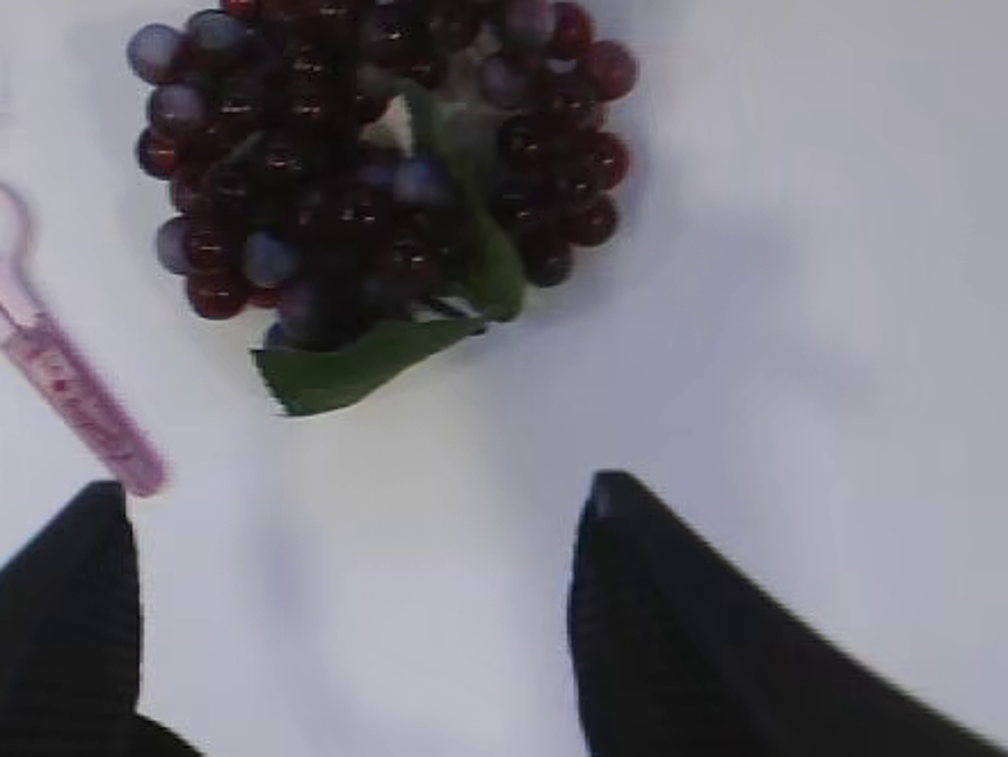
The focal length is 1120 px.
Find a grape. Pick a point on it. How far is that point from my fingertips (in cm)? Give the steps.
Where the fingertips would meet: at (350, 508), depth ≈ 12.1 cm
Grape: at (156, 46), depth ≈ 32.7 cm
Ahead = object depth - fingertip depth = 32.7 - 12.1 = 20.6 cm
Right of the fingertips ≈ -5.8 cm
Down from the fingertips ≈ -9.1 cm
Straight-line distance = √(ahead² + right² + down²) = √(20.6² + (-5.8)² + (-9.1)²) = 23.3 cm
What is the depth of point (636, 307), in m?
0.36
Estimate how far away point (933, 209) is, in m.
0.35
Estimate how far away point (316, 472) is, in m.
0.36
